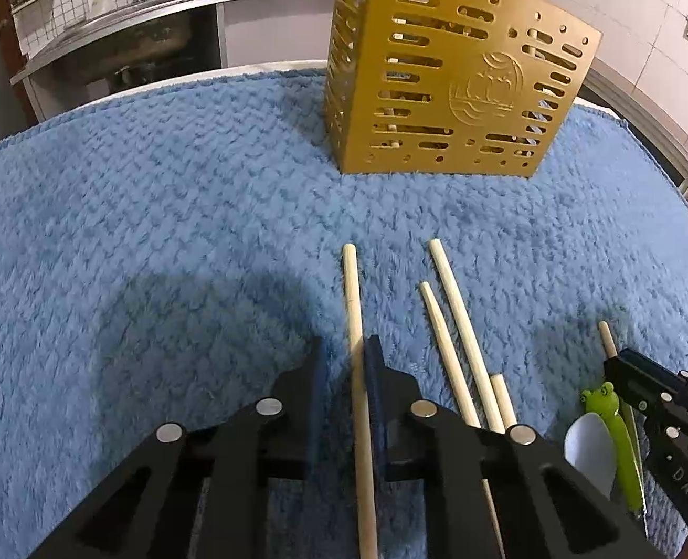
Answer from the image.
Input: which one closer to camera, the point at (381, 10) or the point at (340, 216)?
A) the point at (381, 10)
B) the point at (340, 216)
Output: A
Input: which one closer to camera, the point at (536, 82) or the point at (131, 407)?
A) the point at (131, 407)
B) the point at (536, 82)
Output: A
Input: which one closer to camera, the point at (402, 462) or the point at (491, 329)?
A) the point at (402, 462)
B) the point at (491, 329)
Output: A
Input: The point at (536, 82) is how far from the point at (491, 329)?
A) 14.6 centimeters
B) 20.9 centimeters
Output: A
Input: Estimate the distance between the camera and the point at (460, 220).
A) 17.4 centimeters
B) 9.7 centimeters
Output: A
